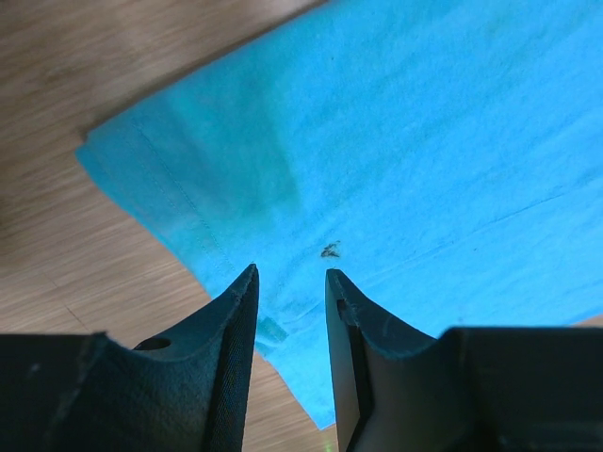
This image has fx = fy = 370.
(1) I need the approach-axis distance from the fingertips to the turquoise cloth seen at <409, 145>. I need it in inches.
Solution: Approximately 2.1 in.
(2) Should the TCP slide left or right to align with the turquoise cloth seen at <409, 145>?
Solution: Right.
